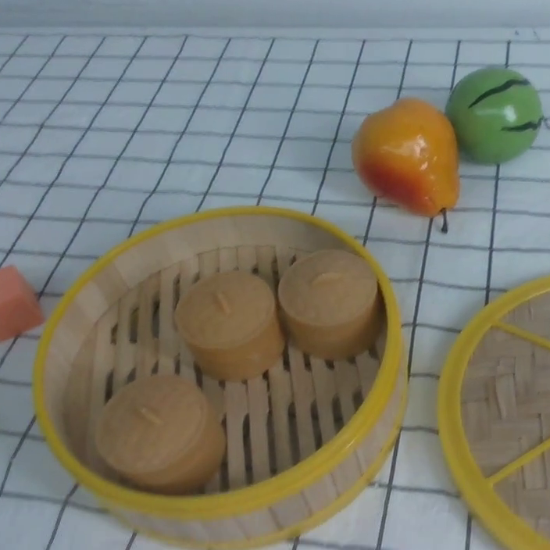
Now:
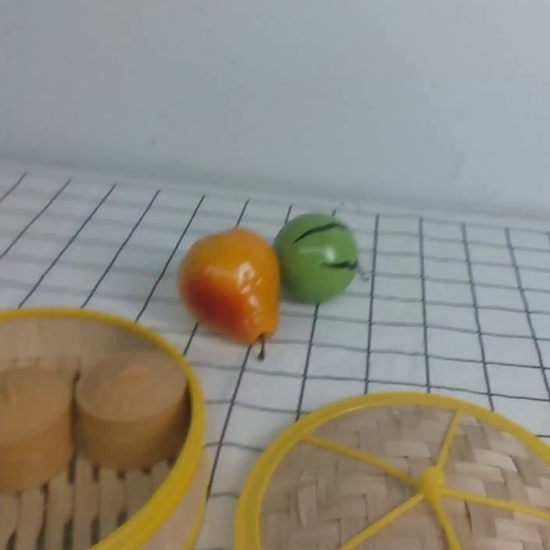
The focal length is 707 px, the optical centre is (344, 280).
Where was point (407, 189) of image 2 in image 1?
out of view
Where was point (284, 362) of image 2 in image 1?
[469, 234]
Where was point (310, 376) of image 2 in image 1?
[497, 249]
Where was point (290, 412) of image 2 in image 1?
[479, 289]
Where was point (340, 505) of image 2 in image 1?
[540, 400]
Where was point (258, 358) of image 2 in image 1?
[442, 230]
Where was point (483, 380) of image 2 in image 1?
out of view
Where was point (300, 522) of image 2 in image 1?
[500, 415]
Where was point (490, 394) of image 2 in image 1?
out of view
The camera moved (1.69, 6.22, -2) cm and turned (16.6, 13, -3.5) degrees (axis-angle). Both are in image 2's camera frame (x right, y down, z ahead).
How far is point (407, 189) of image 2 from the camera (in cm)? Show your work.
In image 1: out of view, so can't triangulate
Estimated depth ≈ 81.5 cm
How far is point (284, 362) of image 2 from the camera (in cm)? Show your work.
In image 1: (469, 234)
Lens distortion: small
With the camera's turn undone = (469, 234) rotated by (-16.6, -13, 3.5) degrees = (304, 445)
Parallax in y = 445 − 362 = 83 px
Pixels from centre = 445 − 280 = 165 px
Depth = (focal length × move down − pixels from centre × move ahead) / parallax = (707 × 6.22 − 165 × (-2)) / 83 = (4397.54 − (-330)) / 83 = 4727.54 / 83 = 57.0 cm
